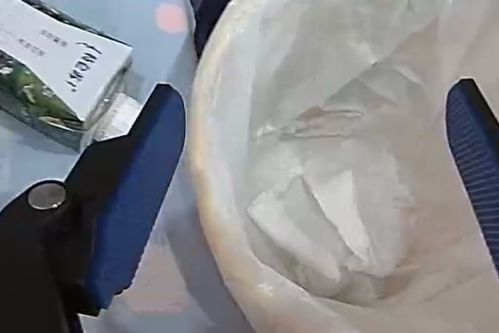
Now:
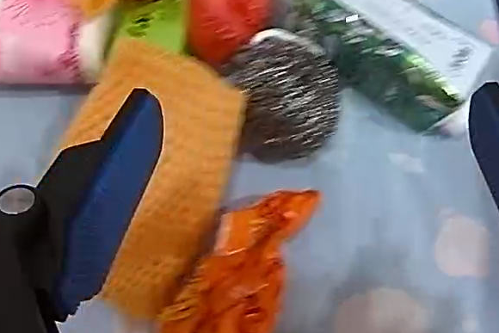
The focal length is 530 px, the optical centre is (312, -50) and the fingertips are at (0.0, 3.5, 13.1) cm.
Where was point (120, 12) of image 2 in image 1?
out of view
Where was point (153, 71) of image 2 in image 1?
out of view
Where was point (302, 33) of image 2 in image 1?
out of view
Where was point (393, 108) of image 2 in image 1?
[39, 129]
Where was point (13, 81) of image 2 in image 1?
out of view
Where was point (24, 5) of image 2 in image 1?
out of view
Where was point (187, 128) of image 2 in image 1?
out of view
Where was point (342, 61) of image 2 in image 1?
out of view
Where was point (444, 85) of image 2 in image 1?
[58, 102]
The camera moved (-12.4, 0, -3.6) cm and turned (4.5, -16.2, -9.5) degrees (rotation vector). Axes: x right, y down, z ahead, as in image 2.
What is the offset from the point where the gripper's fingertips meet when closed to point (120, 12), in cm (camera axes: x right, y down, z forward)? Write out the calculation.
In image 1: out of view, so can't triangulate
Estimated depth ≈ 28.3 cm
Right of the camera ≈ -10.8 cm
Down from the camera ≈ 3.5 cm
Offset = (right, down, depth) - fingertips = (-10.8, 3.5, 28.3) - (0.0, 3.5, 13.1) = (-10.8, 0.0, 15.2) cm
Between the fingers? no
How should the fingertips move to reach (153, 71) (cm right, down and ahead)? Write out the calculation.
In image 1: out of view, so can't triangulate
Estimated depth ≈ 21.4 cm
Right of the camera ≈ -6.7 cm
Down from the camera ≈ 5.2 cm
Offset = (right, down, depth) - fingertips = (-6.7, 5.2, 21.4) - (0.0, 3.5, 13.1) = (-6.7, 1.7, 8.3) cm
Between the fingers? no
